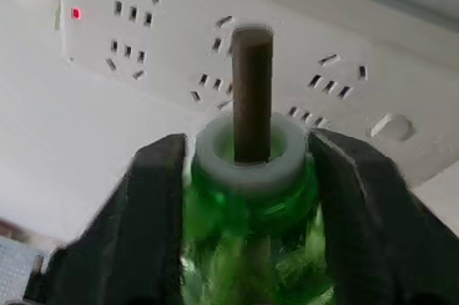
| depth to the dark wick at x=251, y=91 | 85 millimeters. |
